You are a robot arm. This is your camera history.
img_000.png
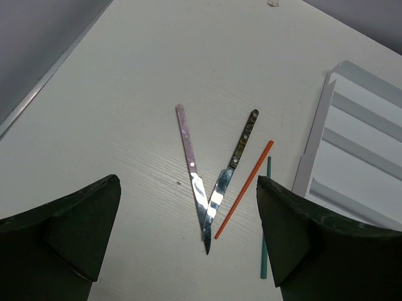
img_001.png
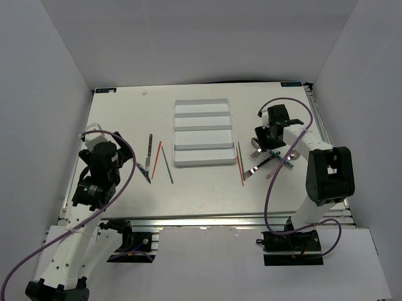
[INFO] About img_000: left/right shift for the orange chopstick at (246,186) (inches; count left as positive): -3.3
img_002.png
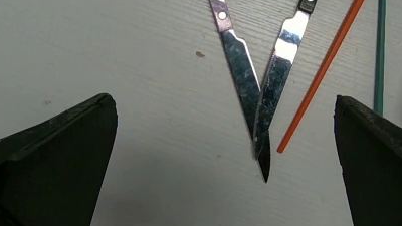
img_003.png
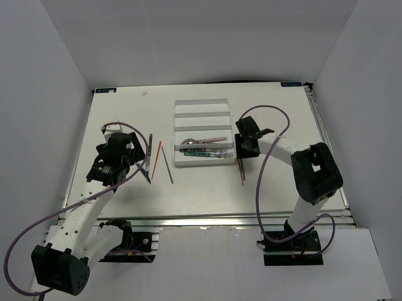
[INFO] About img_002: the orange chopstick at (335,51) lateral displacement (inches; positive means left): -3.2
